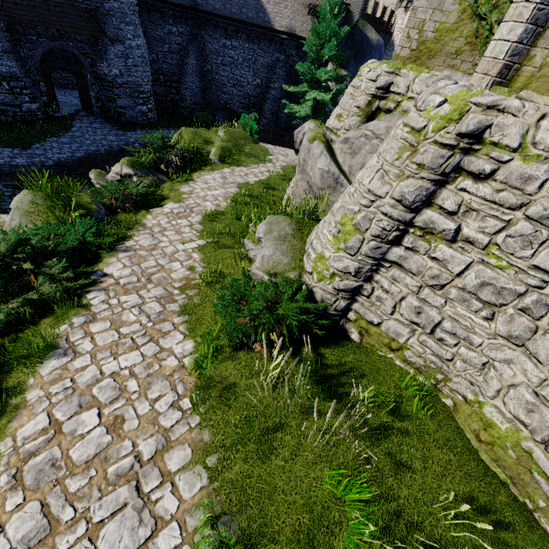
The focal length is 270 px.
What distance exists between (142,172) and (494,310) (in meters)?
11.9

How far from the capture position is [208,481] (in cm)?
343

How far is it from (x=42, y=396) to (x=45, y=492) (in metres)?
1.28

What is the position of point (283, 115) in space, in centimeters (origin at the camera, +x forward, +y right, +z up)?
(2459, 81, 1426)

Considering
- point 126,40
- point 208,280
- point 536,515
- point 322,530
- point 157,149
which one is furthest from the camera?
point 126,40

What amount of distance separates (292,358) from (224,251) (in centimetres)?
394

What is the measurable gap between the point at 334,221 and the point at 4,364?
20.1 feet

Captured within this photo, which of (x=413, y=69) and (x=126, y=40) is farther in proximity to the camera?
(x=126, y=40)

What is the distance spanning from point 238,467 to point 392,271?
13.0ft

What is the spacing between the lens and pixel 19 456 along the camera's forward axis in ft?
10.8

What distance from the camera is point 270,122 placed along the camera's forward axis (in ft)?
83.3

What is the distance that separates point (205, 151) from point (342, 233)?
487 inches

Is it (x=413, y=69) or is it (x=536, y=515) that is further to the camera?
(x=413, y=69)

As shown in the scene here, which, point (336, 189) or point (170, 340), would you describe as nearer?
point (170, 340)

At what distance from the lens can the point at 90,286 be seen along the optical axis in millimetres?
5875

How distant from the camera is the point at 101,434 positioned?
141 inches

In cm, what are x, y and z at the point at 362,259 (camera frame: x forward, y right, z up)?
(511, 164, 28)

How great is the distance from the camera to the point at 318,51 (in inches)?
765

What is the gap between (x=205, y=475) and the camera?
346 cm

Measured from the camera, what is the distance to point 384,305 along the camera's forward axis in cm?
529

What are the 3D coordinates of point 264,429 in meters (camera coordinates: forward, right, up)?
(4.00, -0.14, -2.26)

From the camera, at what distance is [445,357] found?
15.8 ft

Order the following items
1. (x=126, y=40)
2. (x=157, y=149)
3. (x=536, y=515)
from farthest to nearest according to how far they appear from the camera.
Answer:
(x=126, y=40) → (x=157, y=149) → (x=536, y=515)
